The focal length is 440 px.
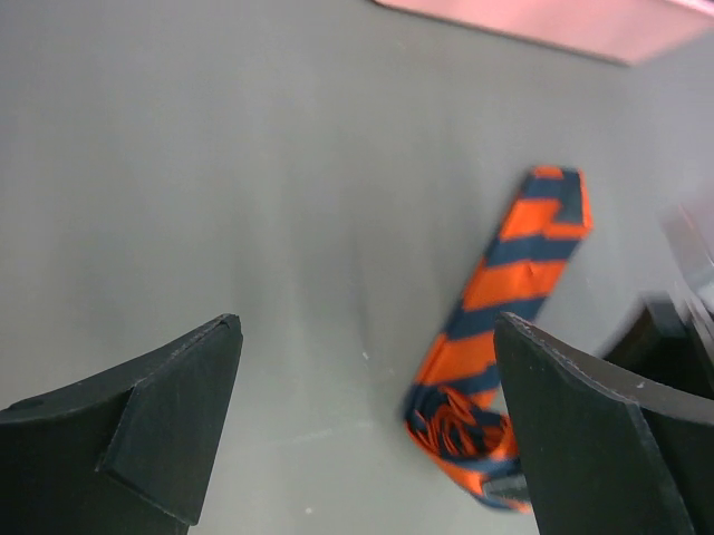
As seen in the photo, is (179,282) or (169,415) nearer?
(169,415)

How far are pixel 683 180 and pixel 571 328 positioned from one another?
209 millimetres

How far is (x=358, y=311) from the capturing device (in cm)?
27.2

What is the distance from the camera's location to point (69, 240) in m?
0.215

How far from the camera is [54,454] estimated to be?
0.063 metres

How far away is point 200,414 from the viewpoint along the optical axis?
0.379 feet

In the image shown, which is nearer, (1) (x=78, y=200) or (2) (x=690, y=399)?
(2) (x=690, y=399)

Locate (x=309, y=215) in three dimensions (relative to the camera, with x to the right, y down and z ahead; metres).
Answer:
(-0.032, -0.032, 0.266)

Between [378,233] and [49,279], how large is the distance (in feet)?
0.594

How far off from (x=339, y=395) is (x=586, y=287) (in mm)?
222

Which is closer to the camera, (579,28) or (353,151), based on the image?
(353,151)

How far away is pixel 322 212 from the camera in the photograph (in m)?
0.269

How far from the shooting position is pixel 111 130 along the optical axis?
0.227 meters

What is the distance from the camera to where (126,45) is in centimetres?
23.4

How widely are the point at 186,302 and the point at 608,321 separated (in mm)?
323

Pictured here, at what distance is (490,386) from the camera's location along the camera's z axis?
30.0cm

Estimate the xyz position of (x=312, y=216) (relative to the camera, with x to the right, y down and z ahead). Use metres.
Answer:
(-0.030, -0.031, 0.267)

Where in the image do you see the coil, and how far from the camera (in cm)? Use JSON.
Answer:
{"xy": [457, 429], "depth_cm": 25.1}
